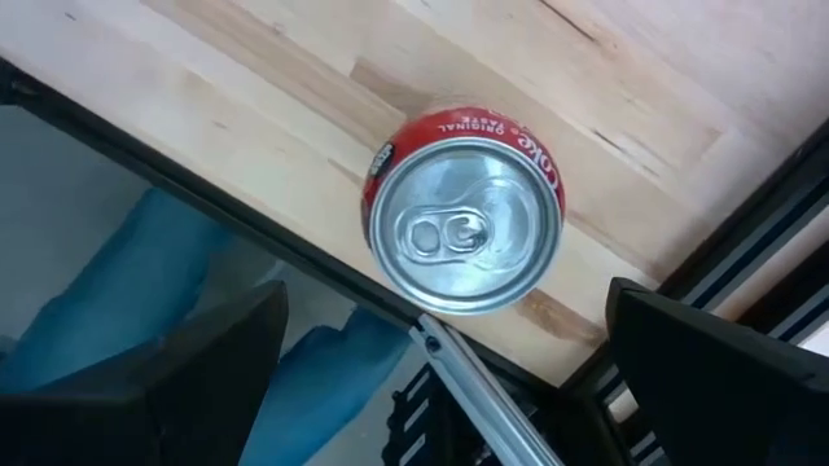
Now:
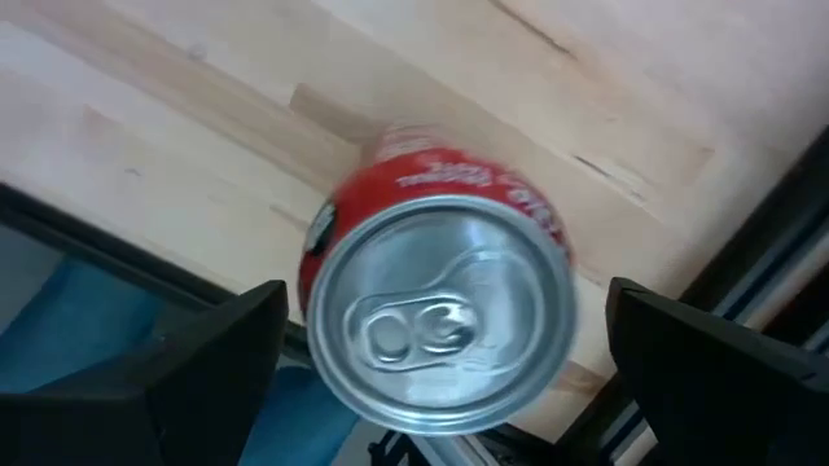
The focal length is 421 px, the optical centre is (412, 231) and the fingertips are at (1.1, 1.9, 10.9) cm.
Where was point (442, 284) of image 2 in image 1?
[465, 201]
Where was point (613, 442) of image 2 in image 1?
[606, 389]
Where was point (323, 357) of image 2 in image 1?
[378, 251]
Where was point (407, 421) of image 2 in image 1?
[433, 303]
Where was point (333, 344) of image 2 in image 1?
[386, 242]
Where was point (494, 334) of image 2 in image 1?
[499, 241]
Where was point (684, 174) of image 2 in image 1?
[694, 152]
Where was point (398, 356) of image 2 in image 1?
[430, 252]
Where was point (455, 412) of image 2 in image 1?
[468, 300]
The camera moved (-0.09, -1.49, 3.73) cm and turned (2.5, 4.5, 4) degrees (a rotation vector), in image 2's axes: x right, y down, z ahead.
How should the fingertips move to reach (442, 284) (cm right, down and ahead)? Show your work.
Same point in image 1: (465, 201)
Lens distortion: small
Without the rotation = (465, 201) rotated by (-2.5, -4.5, -4) degrees = (430, 217)
Shift in y = 217 - 284 = -67 px
Pixels from centre = 217 - 231 = -14 px
Depth = (focal length * move down - pixels from centre * move ahead) / shift = (421 * (-1.49) - (-14) * 3.73) / (-67) = (-627.29 - (-52.22)) / (-67) = -575.07 / (-67) = 8.6 cm
Right of the camera = (x - centre x) * depth / focal length = (442 - 412) * 8.6 / 421 = 0.6 cm
Down from the camera = (y - centre y) * depth / focal length = (284 - 231) * 8.6 / 421 = 1.1 cm
From the fingertips = (right, down, depth) - fingertips = (0.6, 1.1, 8.6) - (1.1, 1.9, 10.9) = (-0.5, -0.8, -2.3) cm
Between the fingers? maybe
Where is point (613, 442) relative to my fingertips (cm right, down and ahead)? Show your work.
Same point in image 1: (606, 389)
Lens distortion: small
Without the rotation = (606, 389) rotated by (-2.5, -4.5, -4) degrees = (581, 392)
Shift in y = 392 - 442 = -50 px
Pixels from centre = 392 - 231 = 161 px
Depth = (focal length * move down - pixels from centre * move ahead) / shift = (421 * (-1.49) - 161 * 3.73) / (-50) = (-627.29 - 600.53) / (-50) = -1227.82 / (-50) = 24.6 cm
Right of the camera: about 11.9 cm
Down from the camera: about 12.5 cm
From the fingertips = (right, down, depth) - fingertips = (11.9, 12.5, 24.6) - (1.1, 1.9, 10.9) = (10.8, 10.6, 13.7) cm
Between the fingers? no
